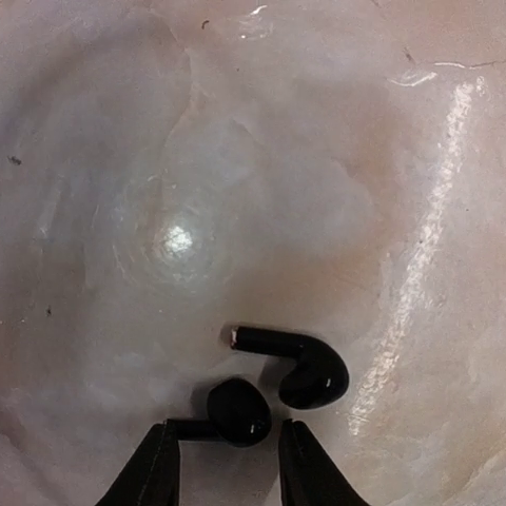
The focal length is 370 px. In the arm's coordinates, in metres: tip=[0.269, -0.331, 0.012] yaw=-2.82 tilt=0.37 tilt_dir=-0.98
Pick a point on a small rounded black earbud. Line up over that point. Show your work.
Small rounded black earbud: pixel (239, 415)
Going straight down, the gripper lands at: (228, 438)
Error right in the image ≈ 0.003 m
Error up in the image ≈ 0.007 m
Image right, in the arm's axes = (cos(yaw), sin(yaw)) = (cos(-2.82), sin(-2.82)) = (-0.949, -0.316)
Image up, in the arm's axes = (-sin(yaw), cos(yaw)) = (0.316, -0.949)
Move = error right · image right + error up · image up = 0.003 · (-0.949, -0.316) + 0.007 · (0.316, -0.949) = (-0.001, -0.008) m
Goal = tip + move = (0.269, -0.331) + (-0.001, -0.008) = (0.268, -0.339) m
Length of the move = √((-0.001)² + (-0.008)²) = 0.008 m
Lined up already (within 0.02 m)? 0.008 < 0.02, so yes
